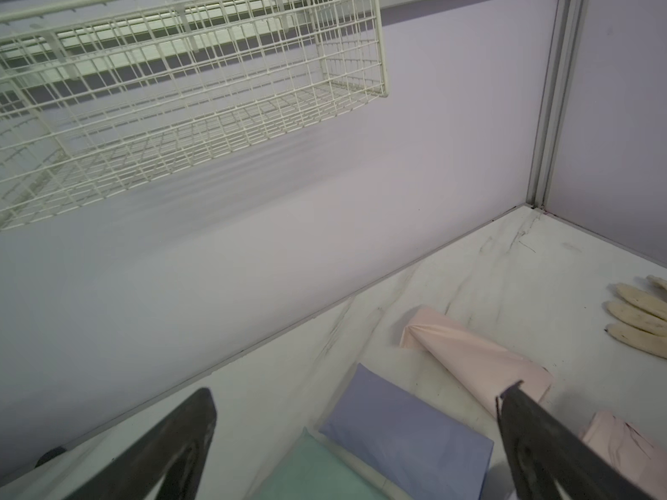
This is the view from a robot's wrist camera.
**Question:** Please say whether the lilac sleeve seen at (x=405, y=435) lies to the right of the robot's hand.
(A) No (B) Yes
**Answer:** B

